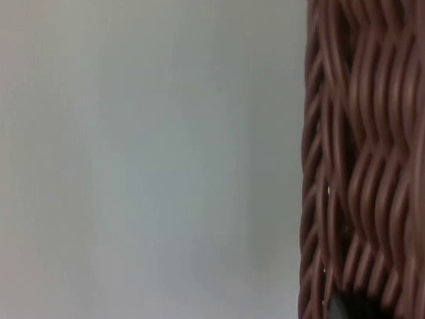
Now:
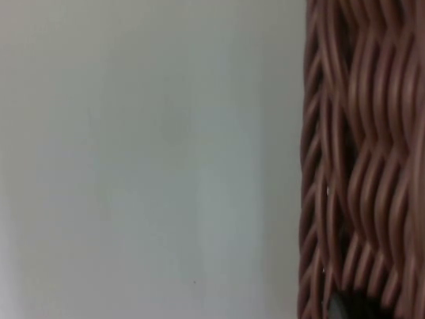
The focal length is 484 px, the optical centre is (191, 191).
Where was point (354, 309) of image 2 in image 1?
on the gripper
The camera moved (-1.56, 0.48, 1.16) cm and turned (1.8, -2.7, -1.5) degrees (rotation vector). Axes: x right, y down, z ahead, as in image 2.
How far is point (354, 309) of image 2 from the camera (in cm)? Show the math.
In image 1: it moves with the camera, so can't triangulate
Depth ~ 10.0 cm
